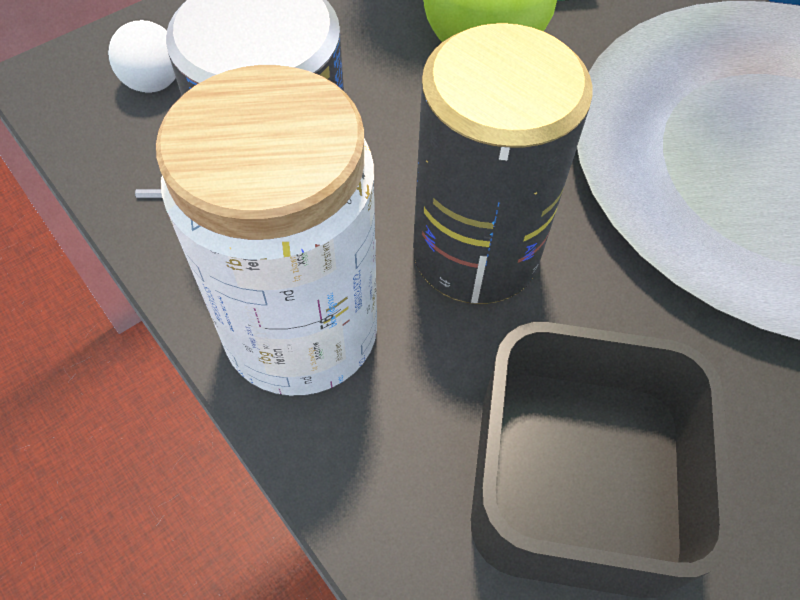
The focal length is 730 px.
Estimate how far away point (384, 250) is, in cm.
38.6
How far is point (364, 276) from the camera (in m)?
0.288
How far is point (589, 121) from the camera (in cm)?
41.5
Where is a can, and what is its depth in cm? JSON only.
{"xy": [494, 157], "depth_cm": 27.4}
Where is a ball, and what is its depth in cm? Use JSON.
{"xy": [141, 56], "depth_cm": 41.1}
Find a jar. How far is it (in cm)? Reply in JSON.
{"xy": [276, 221], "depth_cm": 23.0}
